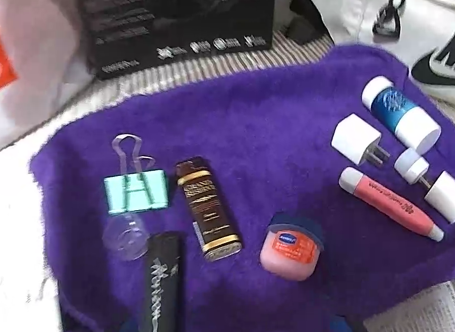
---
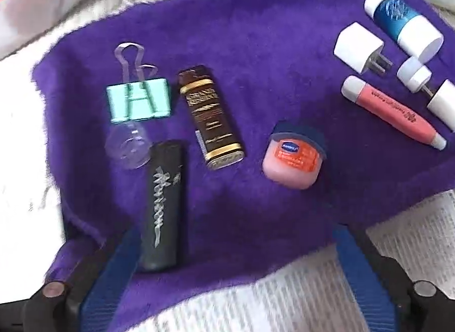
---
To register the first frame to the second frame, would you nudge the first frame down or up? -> up
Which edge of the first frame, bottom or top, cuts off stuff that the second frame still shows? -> bottom
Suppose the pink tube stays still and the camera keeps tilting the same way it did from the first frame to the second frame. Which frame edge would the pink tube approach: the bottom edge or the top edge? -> the top edge
